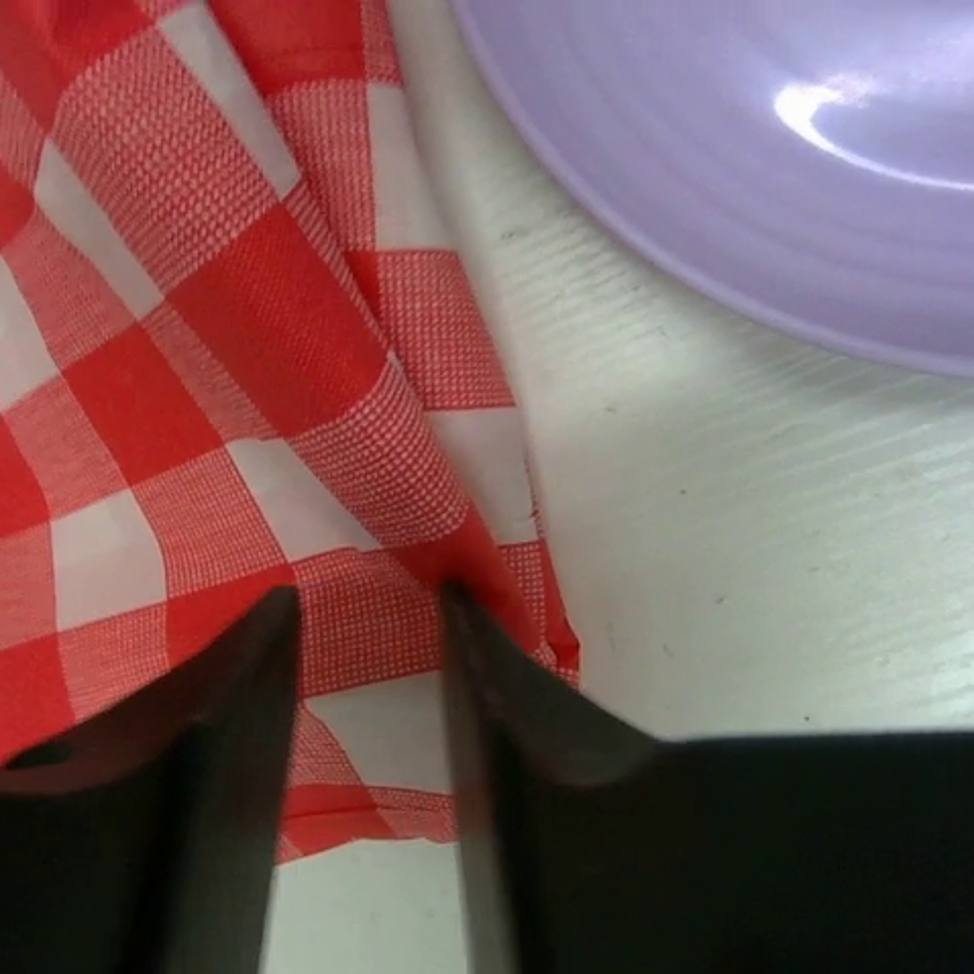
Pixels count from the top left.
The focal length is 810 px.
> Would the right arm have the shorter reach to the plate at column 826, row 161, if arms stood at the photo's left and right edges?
yes
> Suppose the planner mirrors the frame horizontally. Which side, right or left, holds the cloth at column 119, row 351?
right
